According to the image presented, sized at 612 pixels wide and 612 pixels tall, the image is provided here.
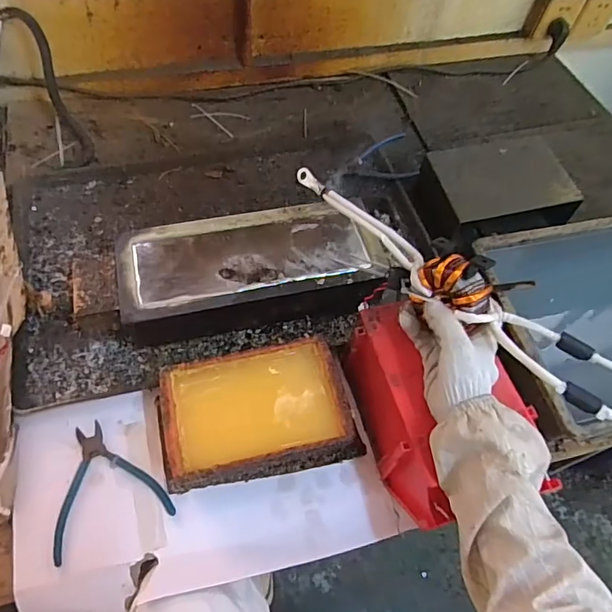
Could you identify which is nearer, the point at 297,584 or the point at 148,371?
the point at 148,371

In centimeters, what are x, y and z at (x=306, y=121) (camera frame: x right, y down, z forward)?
(0.0, -34.6, 93.0)

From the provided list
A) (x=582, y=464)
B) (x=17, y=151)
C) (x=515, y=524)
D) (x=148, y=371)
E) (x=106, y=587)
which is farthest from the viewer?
(x=582, y=464)

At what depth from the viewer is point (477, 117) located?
99.2 cm

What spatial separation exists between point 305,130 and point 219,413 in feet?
1.884

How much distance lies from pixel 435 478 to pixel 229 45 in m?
0.831

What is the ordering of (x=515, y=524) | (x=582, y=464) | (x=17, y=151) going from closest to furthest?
(x=515, y=524) < (x=17, y=151) < (x=582, y=464)

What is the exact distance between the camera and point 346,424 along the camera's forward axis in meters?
0.555

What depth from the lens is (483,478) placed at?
1.408ft

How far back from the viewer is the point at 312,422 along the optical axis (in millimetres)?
560

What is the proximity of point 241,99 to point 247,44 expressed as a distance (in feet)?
0.325

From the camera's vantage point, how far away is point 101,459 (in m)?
0.569

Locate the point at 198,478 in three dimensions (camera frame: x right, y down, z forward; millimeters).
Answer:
(-111, 178, 508)

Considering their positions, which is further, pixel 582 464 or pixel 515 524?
pixel 582 464

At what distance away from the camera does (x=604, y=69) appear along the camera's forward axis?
4.099 feet

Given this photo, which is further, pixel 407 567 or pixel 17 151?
pixel 407 567

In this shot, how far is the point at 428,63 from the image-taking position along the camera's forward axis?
3.425 ft

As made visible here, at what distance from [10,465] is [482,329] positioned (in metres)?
0.530

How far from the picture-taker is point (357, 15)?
0.947m

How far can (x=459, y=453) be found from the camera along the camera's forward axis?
17.79 inches

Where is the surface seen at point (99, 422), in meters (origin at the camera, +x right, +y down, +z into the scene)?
(-0.249, 0.140, 0.593)

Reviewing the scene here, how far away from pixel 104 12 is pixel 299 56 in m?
0.361

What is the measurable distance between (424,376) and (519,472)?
0.136m
